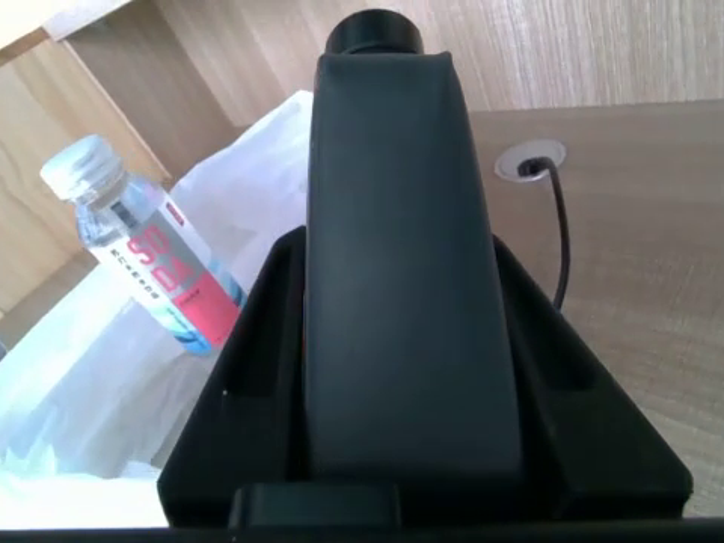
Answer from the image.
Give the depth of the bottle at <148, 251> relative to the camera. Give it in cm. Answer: 28.5 centimeters
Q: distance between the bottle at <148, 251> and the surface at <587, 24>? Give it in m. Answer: 0.358 meters
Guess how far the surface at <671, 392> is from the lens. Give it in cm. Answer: 23.6 centimeters
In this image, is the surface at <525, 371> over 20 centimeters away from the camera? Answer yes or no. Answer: No
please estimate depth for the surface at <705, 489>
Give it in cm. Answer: 20.5 centimeters
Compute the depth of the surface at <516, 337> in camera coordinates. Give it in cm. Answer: 9.0 centimeters
